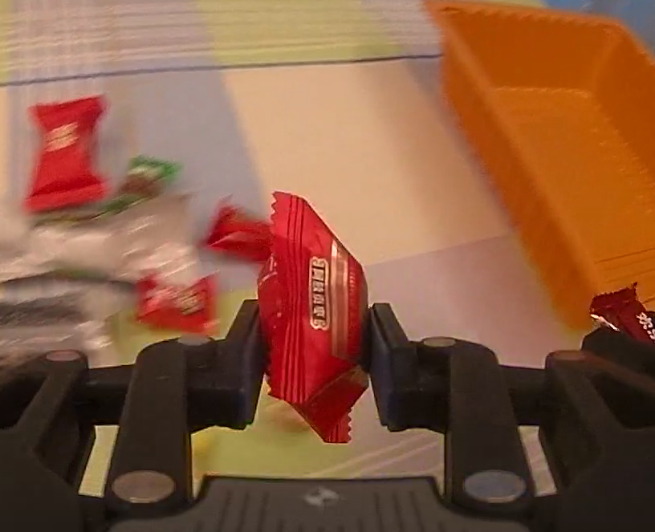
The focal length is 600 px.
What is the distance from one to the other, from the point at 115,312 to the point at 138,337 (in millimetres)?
18

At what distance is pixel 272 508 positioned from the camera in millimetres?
62

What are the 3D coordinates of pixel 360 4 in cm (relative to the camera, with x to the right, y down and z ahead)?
(2.9, -22.7, 48.8)

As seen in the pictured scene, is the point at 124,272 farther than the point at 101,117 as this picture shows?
No

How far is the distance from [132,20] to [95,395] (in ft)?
1.263

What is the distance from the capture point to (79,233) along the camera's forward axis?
0.899ft

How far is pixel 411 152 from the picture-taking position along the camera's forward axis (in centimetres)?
39.5

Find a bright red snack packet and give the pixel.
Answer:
[309,304]

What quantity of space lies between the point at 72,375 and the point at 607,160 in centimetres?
45.5

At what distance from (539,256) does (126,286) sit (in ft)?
0.775

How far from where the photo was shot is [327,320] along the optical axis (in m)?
0.131

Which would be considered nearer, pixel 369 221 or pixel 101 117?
pixel 101 117

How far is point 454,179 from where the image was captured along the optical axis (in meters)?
0.391

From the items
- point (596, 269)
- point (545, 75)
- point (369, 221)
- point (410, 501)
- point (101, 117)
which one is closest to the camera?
point (410, 501)

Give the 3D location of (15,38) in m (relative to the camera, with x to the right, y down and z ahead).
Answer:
(-0.225, -0.156, 0.367)

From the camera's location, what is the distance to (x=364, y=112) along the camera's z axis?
40.8 cm

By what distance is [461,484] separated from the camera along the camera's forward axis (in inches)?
2.61

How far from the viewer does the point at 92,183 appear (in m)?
0.298
